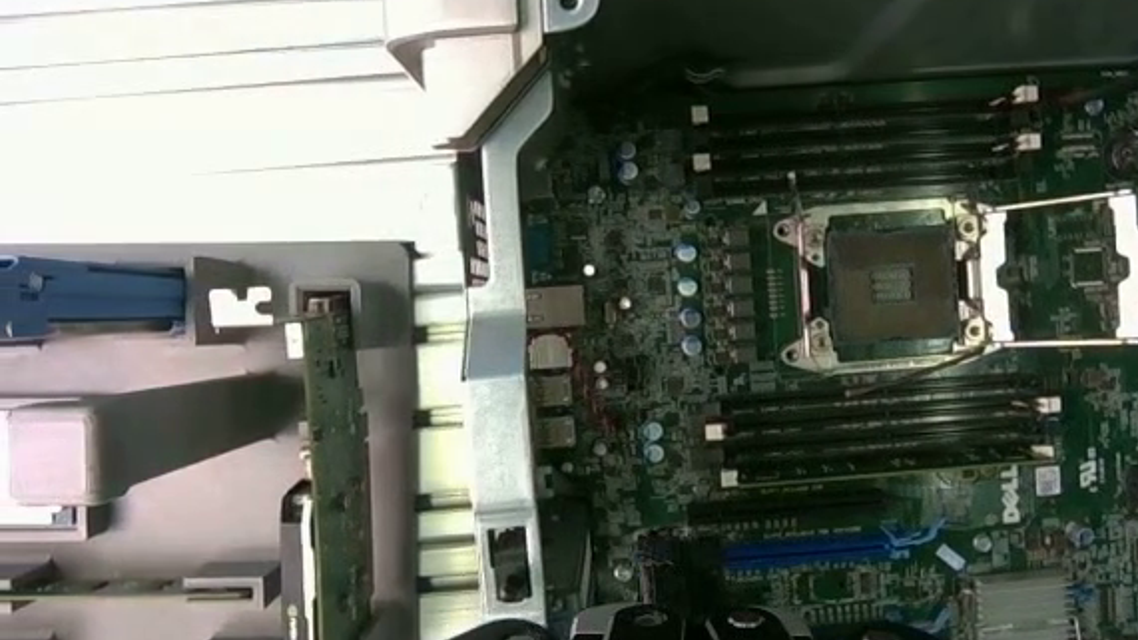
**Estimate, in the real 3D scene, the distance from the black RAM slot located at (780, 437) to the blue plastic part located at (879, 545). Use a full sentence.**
The vector from the black RAM slot located at (780, 437) to the blue plastic part located at (879, 545) has a length of 2.6 inches.

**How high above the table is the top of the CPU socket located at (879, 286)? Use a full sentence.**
The top of the CPU socket located at (879, 286) is 0.8 inches above the table.

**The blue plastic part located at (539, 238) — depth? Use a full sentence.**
From the lens, the blue plastic part located at (539, 238) is about 13.5 inches away.

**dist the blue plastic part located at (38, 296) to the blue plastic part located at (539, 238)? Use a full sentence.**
A string stretched from the blue plastic part located at (38, 296) to the blue plastic part located at (539, 238) would measure 7.0 inches.

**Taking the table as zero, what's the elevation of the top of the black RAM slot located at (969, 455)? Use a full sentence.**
Measured up from the table, the highest point of the black RAM slot located at (969, 455) is at 1.3 inches.

